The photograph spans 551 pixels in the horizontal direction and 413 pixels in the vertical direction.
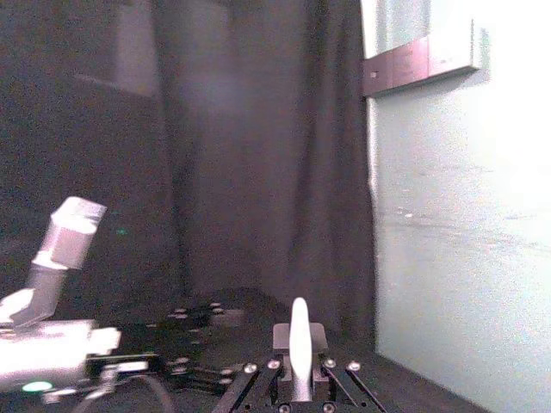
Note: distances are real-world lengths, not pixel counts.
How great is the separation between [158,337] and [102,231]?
1.445 feet

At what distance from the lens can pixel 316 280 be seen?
86.9cm

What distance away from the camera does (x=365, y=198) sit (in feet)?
2.76

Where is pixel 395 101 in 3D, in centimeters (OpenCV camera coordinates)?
(28.3, -24.8, 79.2)

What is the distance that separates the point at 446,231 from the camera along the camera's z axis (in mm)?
716

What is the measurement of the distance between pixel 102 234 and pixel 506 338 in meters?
0.82

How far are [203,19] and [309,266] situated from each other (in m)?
0.62

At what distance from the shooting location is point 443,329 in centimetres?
73.3

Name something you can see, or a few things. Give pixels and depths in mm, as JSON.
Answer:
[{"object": "dark curtain", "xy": [241, 156], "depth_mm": 800}, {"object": "surface-mounted strip", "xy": [418, 65], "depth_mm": 698}]

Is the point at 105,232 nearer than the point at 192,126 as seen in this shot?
Yes

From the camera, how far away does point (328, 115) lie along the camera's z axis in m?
0.83

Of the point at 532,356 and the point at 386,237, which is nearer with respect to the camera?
the point at 532,356

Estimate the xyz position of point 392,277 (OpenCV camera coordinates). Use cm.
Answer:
(29.1, 17.4, 84.0)

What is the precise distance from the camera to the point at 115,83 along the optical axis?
26.52 inches

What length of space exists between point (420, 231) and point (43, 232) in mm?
792

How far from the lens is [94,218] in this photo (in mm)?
261

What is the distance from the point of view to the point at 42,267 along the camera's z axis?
0.26m
